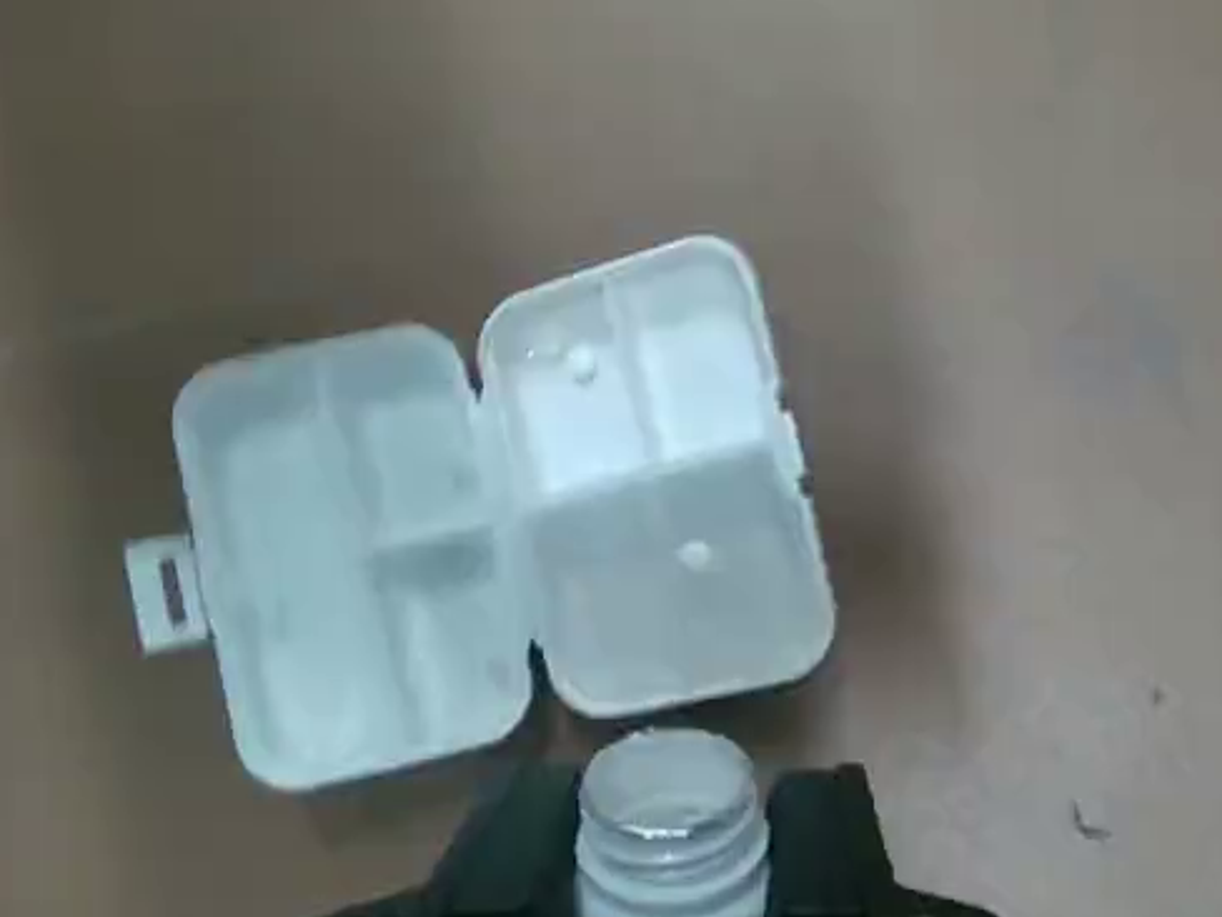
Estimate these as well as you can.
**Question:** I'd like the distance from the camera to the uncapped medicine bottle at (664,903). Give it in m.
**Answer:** 0.119 metres

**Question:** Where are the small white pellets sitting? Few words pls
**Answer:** inside the open compartment box

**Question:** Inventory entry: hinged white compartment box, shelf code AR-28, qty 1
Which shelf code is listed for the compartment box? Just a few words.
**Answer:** shelf code AR-28

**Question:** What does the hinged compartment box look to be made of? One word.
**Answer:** plastic

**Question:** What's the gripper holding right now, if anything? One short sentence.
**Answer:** It's holding an open white bottle with a threaded neck.

